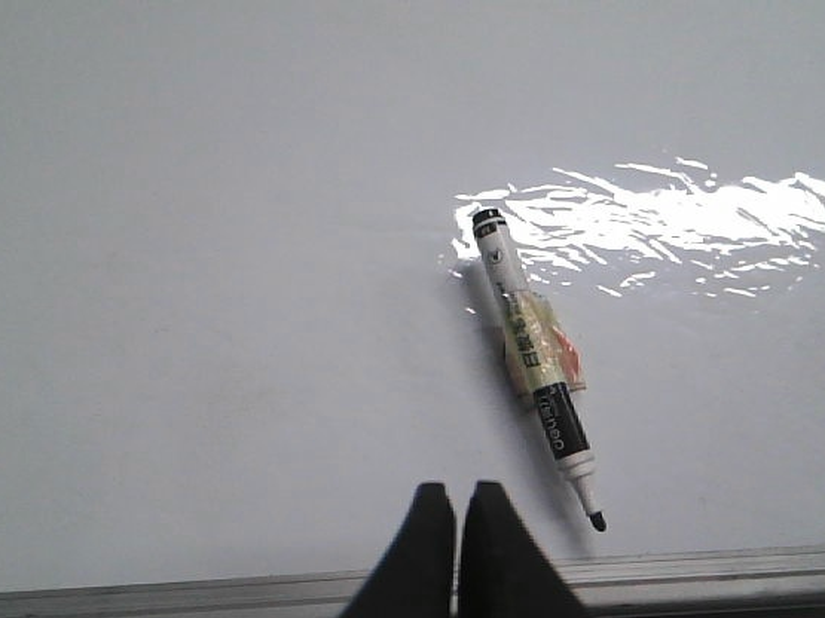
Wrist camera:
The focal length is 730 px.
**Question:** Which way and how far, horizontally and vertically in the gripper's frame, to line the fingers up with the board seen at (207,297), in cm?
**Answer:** left by 10.6 cm and down by 2.8 cm

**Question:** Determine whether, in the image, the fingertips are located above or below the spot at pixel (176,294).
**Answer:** below

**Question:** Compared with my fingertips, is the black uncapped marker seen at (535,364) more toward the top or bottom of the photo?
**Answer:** top

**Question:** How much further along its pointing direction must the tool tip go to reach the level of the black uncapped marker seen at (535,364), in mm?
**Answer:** 167 mm

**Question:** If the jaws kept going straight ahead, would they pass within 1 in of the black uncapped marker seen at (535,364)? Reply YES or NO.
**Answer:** NO

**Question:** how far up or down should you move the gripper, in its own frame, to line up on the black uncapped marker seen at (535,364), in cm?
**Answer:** down by 4.3 cm

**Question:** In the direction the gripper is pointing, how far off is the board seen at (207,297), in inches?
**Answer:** 8.2 in

